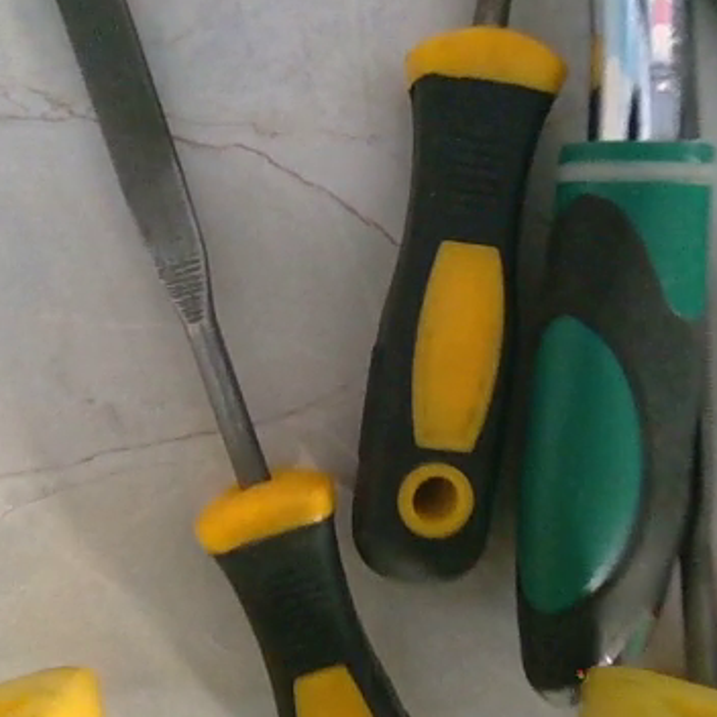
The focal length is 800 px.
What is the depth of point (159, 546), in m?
0.101
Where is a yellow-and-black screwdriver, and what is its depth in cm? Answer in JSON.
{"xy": [483, 80], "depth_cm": 8.3}
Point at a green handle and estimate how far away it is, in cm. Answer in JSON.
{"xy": [620, 351], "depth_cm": 8.1}
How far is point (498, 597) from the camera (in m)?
0.105
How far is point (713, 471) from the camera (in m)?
0.103
